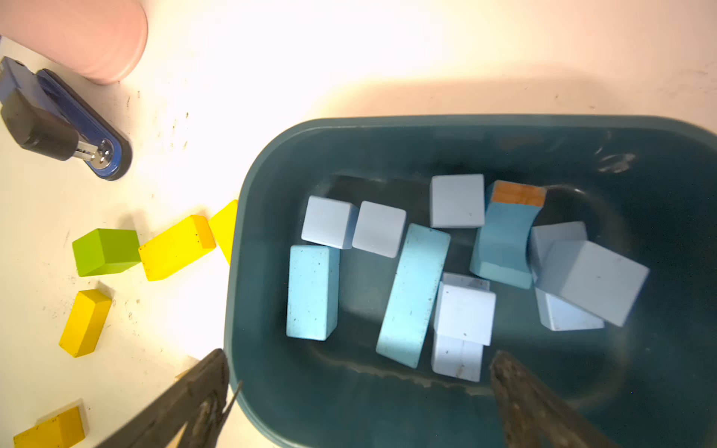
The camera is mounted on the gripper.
Prompt: which of point 272,279 and point 202,25 does the camera see from farther away
Response: point 202,25

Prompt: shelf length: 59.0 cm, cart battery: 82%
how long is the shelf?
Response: 59.0 cm

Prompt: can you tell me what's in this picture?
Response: a dark teal bin with pale blue, grey and white blocks in it sits on a light surface, with some yellow and green blocks, a blue and black stapler-like object and something pink off to the left.

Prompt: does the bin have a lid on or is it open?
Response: open at the top

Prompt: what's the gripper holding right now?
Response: nothing, it looks empty

Prompt: Which is the closer of the two, point 166,294 or point 636,287?
Response: point 636,287

